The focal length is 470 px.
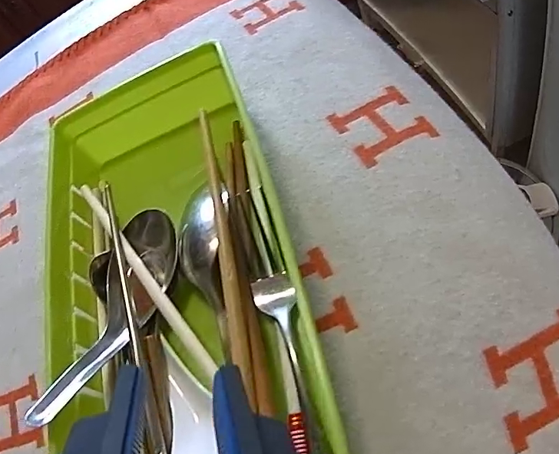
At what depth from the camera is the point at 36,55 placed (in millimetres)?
433

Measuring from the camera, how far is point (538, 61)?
2.090 feet

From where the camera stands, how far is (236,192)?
0.799 feet

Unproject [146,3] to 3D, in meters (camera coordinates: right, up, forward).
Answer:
(-0.116, 0.215, 0.398)

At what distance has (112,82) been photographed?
0.347 meters

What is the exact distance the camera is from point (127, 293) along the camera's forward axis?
210mm

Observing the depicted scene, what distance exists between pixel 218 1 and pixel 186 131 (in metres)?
0.146

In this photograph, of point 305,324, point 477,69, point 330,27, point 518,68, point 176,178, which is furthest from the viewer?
point 477,69

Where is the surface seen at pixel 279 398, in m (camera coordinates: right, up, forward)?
(0.002, -0.072, 0.189)

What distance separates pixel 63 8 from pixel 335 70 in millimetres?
925

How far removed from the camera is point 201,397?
0.191m

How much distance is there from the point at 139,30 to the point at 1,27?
0.779 meters

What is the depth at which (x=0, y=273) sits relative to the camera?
0.282m

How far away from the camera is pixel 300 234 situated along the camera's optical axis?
230mm

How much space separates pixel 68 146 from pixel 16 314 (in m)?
0.113

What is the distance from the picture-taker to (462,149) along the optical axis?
0.228 metres

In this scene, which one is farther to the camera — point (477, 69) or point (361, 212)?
point (477, 69)

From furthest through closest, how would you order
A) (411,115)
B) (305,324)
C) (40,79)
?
(40,79)
(411,115)
(305,324)

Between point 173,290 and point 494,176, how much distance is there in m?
0.169

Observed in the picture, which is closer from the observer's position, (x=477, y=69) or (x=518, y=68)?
(x=518, y=68)

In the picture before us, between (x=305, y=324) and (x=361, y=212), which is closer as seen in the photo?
(x=305, y=324)

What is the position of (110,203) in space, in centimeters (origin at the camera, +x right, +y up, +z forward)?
(-9.5, 1.4, 25.3)

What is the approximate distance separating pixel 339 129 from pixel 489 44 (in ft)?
1.914
